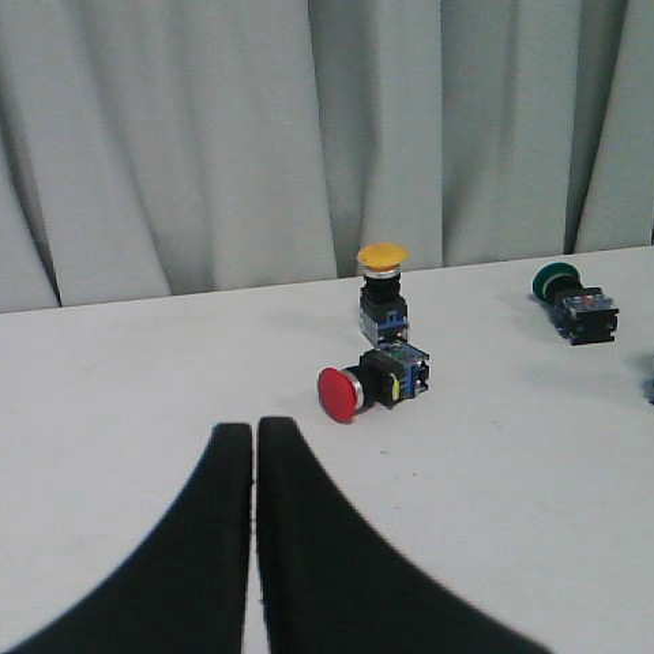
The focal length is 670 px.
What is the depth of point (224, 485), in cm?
9.2
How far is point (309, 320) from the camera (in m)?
0.600
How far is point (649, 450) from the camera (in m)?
0.406
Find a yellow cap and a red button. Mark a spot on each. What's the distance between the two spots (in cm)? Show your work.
Yellow cap: pixel (382, 255), depth ≈ 52.2 cm
Red button: pixel (335, 388), depth ≈ 44.9 cm
Difference in the image plane ≈ 10.4 cm
Depth difference = 52.2 - 44.9 = 7.3 cm
Total distance = sqrt(difference in the image plane^2 + depth difference^2) = sqrt(10.4^2 + 7.3^2) = 12.7 cm
